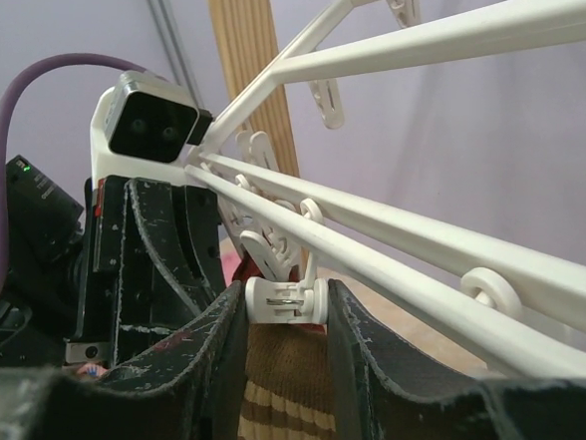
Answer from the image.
Camera-to-cream-and-brown banded sock range? Answer in inches. Leave out the unit. -> 6.6
What's the distance from the claw tips to the white clip near (283, 302)? Answer in inches. Leave out the unit. -> 0.3
